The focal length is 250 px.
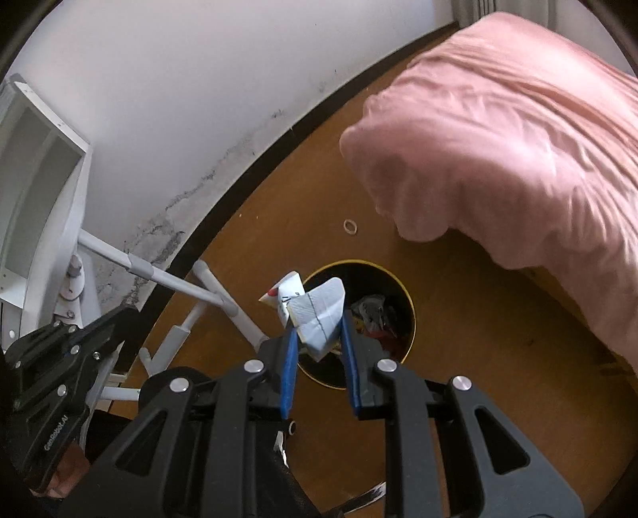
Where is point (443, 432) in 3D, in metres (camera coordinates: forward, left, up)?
(0.056, -0.039, -0.055)

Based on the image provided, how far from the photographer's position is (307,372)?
0.41 meters

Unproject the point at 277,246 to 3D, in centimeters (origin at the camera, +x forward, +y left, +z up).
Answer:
(82.7, 14.7, 5.0)

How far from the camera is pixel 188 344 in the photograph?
2.587 feet

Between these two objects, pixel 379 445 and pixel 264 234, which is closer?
pixel 379 445

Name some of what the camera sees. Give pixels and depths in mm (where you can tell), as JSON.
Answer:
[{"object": "pink cover", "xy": [518, 139]}, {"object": "crumpled white carton", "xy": [319, 314], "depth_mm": 113}, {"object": "small rubber band", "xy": [350, 226]}]

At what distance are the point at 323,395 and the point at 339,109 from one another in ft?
3.98

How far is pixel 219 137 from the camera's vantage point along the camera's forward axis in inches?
29.15

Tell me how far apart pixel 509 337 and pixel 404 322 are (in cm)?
34.7

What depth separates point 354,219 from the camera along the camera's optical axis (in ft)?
2.56

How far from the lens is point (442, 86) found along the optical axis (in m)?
0.34

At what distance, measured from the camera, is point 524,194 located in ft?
0.74

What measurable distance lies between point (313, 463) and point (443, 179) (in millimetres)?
762

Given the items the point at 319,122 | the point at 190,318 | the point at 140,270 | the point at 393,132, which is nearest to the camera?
the point at 393,132

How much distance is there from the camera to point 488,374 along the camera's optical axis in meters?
0.49

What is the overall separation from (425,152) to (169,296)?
3.438 ft

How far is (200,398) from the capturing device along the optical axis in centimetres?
6.3

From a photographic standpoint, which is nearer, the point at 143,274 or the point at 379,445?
the point at 143,274
